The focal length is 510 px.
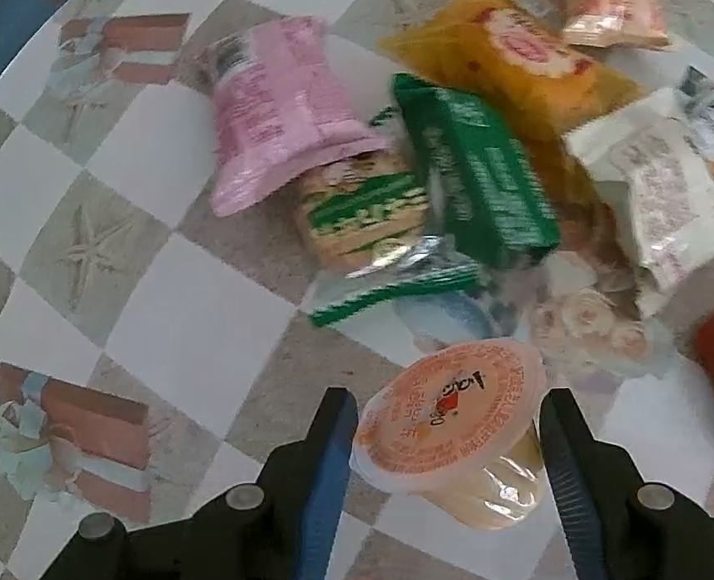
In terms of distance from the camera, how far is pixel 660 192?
17.3cm

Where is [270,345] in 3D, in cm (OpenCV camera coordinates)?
(-3.4, 2.2, 19.6)

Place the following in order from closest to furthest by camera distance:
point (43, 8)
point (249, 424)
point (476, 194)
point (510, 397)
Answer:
1. point (510, 397)
2. point (476, 194)
3. point (249, 424)
4. point (43, 8)

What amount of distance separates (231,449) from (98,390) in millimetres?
64

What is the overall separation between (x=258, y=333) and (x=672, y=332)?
0.17 metres

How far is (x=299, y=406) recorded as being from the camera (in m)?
0.19

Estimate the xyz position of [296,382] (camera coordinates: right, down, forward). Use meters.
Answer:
(-0.024, 0.035, 0.192)

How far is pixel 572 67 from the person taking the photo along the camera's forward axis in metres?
0.18

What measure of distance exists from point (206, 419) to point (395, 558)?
9.0cm

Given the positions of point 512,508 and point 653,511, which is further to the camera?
point 512,508

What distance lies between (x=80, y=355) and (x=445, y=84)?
0.20 meters

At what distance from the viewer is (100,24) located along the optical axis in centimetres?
24.0

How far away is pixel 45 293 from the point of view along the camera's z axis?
0.20m

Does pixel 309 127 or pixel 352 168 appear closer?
pixel 309 127

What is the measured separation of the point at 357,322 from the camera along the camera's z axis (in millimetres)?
197

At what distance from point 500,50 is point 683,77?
0.436 feet

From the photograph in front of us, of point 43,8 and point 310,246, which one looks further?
point 43,8

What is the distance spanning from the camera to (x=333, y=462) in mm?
93

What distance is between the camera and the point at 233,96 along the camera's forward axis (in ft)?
0.57

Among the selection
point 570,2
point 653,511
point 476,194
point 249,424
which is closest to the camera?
point 653,511

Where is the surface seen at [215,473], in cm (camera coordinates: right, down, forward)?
(-5.7, 7.1, 18.5)

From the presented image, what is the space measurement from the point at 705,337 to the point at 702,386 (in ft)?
0.08

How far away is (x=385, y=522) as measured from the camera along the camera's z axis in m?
0.18
